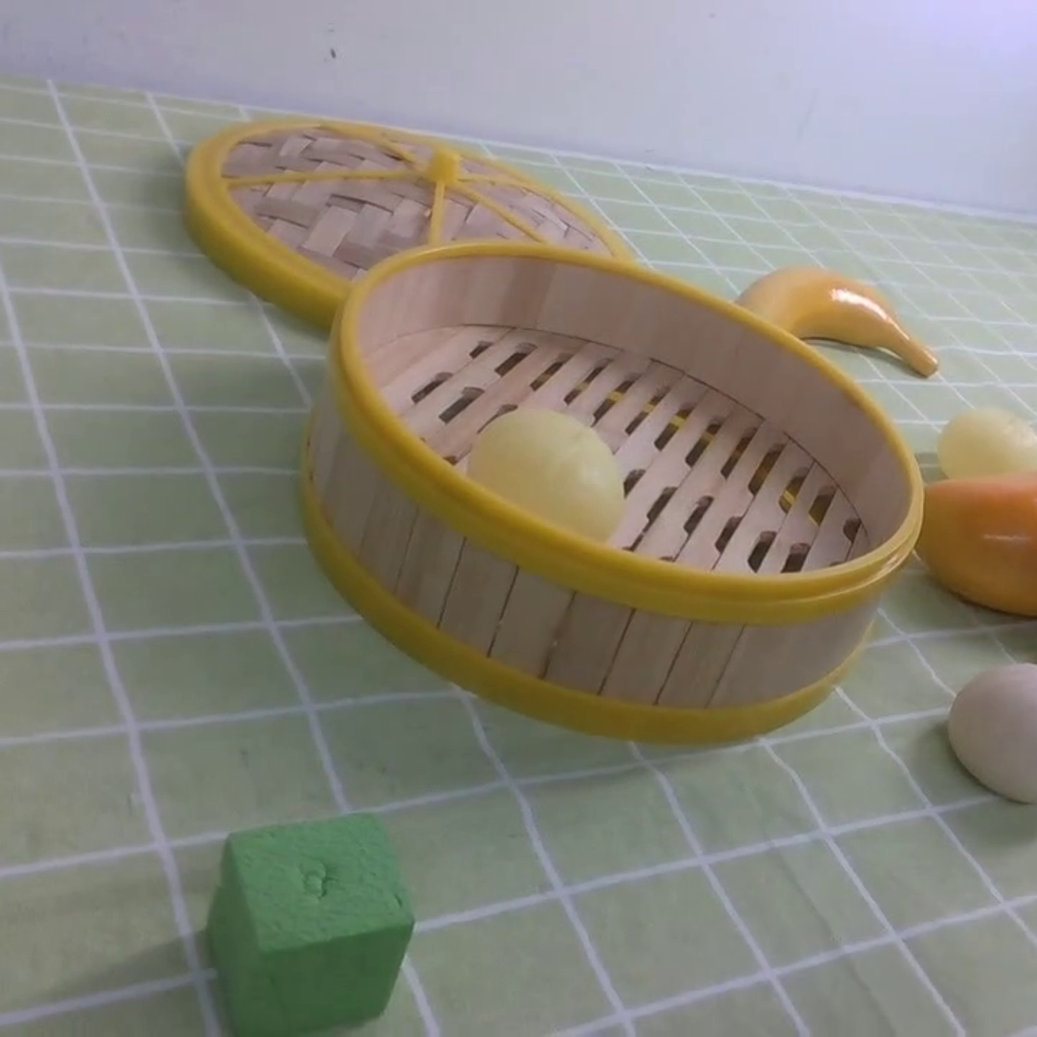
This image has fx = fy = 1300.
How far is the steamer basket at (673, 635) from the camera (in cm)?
42.1
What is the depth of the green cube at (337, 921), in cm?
31.1
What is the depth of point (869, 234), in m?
0.915
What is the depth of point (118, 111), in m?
0.639
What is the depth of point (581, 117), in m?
0.821
